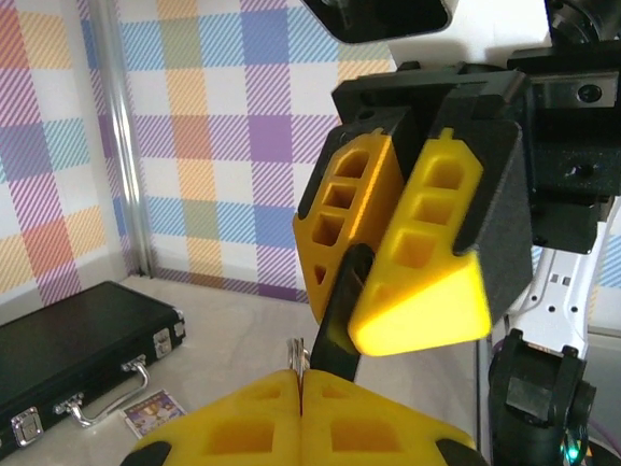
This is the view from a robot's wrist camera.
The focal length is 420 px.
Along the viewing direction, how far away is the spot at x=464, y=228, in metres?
0.102 m
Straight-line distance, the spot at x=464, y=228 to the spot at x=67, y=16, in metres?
0.903 m
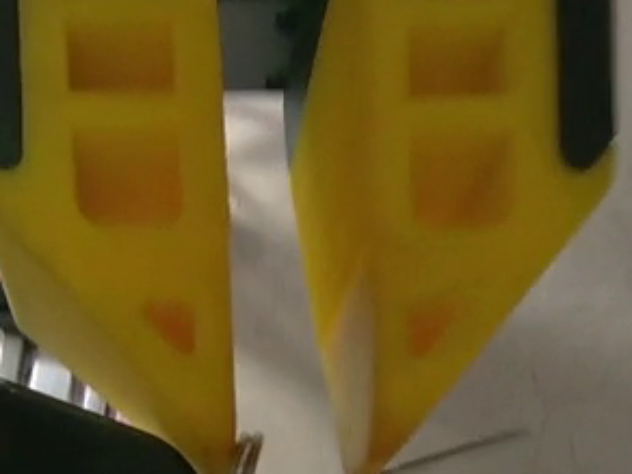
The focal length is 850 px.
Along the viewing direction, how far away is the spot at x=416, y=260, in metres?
0.086 m
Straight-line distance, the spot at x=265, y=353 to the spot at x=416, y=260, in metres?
0.388 m
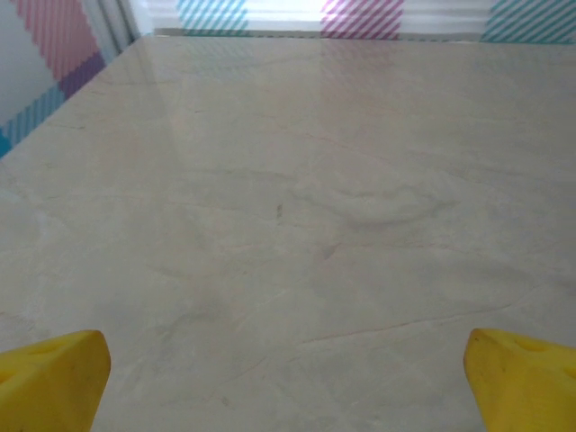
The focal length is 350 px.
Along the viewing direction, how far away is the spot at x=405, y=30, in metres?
0.389 m
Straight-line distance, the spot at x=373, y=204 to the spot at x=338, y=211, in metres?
0.021 m
